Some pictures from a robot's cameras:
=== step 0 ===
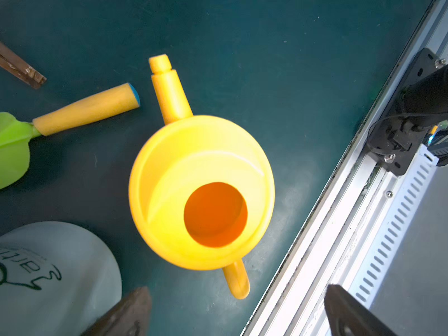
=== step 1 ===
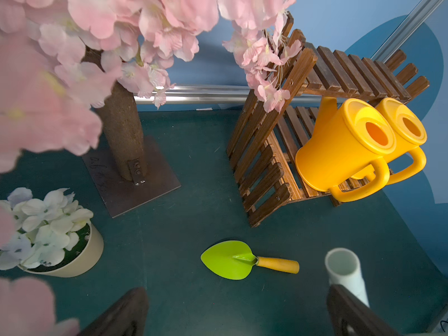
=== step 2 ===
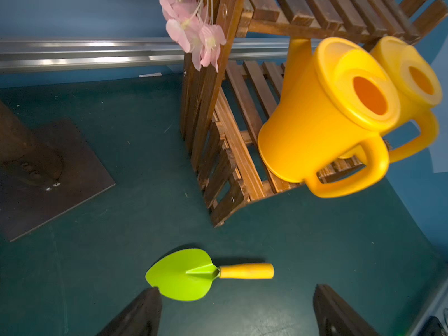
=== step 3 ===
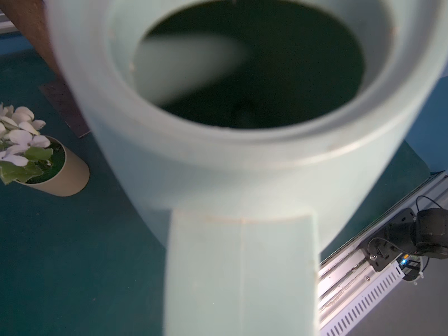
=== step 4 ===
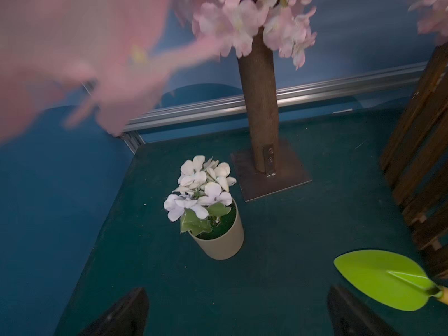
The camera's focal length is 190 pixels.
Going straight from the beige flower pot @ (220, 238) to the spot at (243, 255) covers 8 cm.
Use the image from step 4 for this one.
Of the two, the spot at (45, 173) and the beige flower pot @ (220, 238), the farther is the spot at (45, 173).
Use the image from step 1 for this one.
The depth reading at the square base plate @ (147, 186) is 39 cm.
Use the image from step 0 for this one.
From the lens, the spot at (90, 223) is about 22 cm away.
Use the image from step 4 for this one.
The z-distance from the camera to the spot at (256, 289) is 27 cm.
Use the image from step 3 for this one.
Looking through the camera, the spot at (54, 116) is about 42 cm away.
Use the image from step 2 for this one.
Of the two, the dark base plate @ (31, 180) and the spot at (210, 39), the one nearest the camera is the spot at (210, 39).
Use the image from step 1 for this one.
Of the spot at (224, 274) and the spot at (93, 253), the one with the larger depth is the spot at (224, 274).
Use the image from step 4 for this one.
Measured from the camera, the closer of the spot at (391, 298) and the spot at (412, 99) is the spot at (391, 298).
